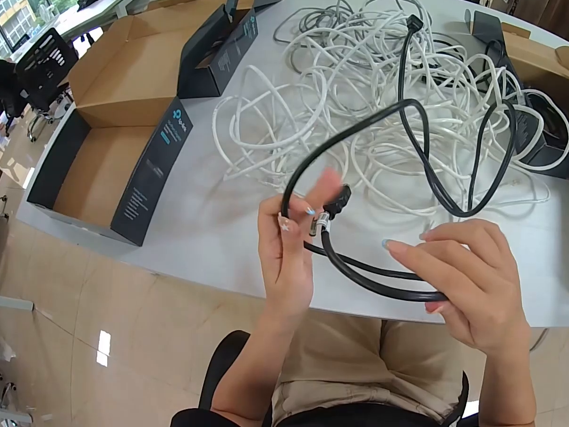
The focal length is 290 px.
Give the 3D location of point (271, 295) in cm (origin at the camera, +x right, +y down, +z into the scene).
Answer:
(-1.3, 7.3, 25.4)

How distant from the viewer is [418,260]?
15.3cm

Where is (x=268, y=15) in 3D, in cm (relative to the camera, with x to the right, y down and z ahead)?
(-7.2, -53.4, 65.7)

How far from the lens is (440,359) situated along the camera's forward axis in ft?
1.42

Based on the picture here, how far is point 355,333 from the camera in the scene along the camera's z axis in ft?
1.60

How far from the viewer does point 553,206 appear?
12.55 inches

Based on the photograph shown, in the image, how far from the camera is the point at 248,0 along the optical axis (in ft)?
1.69

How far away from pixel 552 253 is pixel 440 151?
24.6 centimetres

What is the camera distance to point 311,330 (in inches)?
20.11

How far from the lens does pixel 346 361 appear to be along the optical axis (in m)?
0.45

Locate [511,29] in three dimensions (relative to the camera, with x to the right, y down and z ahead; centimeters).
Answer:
(61.1, -55.7, 51.3)

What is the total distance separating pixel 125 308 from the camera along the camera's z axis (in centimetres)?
126.1

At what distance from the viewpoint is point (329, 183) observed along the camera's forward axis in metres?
0.39
